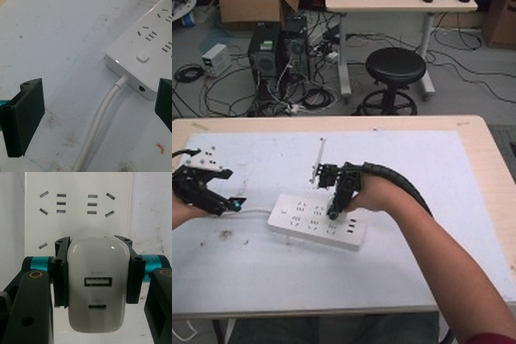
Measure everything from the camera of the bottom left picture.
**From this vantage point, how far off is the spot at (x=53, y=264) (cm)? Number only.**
8.4

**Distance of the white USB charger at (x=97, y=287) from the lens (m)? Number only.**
0.090

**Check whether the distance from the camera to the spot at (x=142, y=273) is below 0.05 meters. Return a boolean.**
false

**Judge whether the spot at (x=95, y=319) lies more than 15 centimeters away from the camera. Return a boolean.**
false

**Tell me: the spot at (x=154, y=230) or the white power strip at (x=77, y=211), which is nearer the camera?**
white power strip at (x=77, y=211)

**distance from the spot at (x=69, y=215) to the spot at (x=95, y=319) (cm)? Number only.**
8.2

